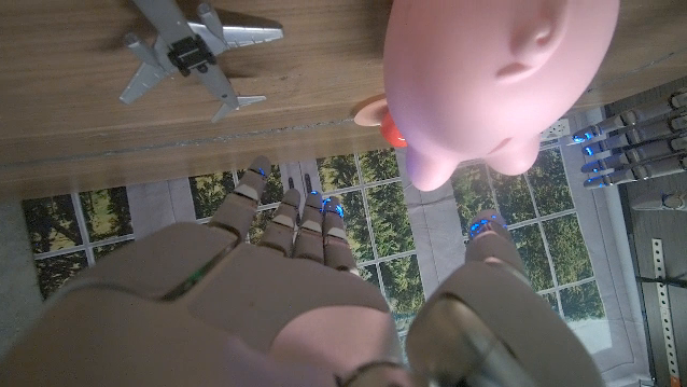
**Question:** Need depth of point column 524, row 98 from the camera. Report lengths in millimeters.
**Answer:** 113 mm

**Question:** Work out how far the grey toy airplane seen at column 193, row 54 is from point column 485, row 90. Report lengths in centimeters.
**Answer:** 16.8 cm

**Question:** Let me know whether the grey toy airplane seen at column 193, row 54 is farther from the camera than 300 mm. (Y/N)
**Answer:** N

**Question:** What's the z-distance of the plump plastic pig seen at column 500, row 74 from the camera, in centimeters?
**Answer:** 10.8 cm

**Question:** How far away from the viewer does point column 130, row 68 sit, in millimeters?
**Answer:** 201 mm

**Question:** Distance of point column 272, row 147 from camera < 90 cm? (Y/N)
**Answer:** Y

